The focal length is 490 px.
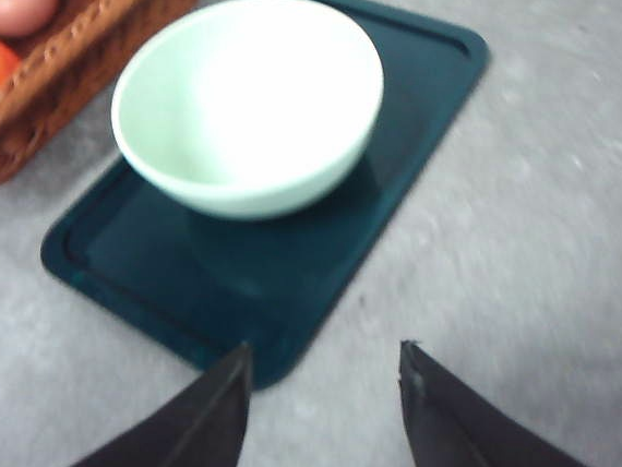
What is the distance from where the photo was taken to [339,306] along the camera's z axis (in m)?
0.248

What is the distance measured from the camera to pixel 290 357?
231 mm

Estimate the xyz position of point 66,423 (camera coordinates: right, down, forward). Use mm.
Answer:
(-115, 90, 235)

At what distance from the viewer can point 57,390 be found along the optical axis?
9.61 inches

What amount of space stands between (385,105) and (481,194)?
0.083 meters

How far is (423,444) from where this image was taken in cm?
10.0

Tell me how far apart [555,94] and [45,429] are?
330mm

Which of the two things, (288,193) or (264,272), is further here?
(264,272)

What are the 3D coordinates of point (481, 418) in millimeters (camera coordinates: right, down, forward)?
(30, 32, 85)

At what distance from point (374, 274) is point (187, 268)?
10.0 cm

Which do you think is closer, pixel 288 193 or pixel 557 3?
pixel 288 193

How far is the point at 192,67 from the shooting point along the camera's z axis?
0.926ft

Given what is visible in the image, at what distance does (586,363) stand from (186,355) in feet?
0.606

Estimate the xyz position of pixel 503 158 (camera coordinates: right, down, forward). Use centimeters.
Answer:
(10.9, -4.2, 27.9)

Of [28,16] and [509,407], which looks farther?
[28,16]

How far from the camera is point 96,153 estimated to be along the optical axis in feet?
1.044

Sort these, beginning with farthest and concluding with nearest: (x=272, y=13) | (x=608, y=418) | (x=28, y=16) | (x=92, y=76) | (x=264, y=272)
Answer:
(x=28, y=16) > (x=92, y=76) > (x=272, y=13) > (x=264, y=272) > (x=608, y=418)

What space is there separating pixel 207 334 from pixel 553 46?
0.276 meters

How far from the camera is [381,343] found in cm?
23.6

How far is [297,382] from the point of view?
0.232 m

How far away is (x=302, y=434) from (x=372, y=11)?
27.6 cm

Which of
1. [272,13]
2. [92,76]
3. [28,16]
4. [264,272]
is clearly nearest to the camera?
[264,272]

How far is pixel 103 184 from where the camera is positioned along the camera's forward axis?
29.9 cm
